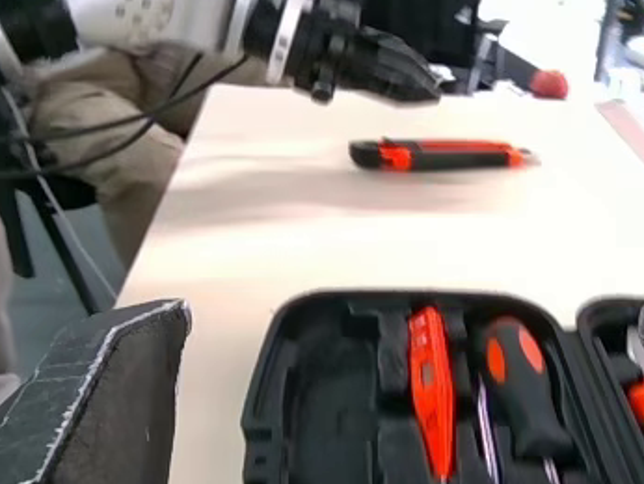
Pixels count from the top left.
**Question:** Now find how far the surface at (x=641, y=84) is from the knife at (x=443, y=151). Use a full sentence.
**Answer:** A string stretched from the knife at (x=443, y=151) to the surface at (x=641, y=84) would measure 41.3 cm.

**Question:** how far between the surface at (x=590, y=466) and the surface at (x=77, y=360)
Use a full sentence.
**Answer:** From the surface at (x=590, y=466) to the surface at (x=77, y=360) it is 24.7 cm.

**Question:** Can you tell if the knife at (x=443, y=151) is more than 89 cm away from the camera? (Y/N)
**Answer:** N

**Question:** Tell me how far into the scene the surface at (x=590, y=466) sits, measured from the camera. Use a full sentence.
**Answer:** The image puts the surface at (x=590, y=466) at a depth of 27.1 cm.

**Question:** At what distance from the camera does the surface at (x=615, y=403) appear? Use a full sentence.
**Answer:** From the lens, the surface at (x=615, y=403) is about 29.7 cm away.

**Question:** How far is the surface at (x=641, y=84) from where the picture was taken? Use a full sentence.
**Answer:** The distance between the lens and the surface at (x=641, y=84) is 85.5 cm.

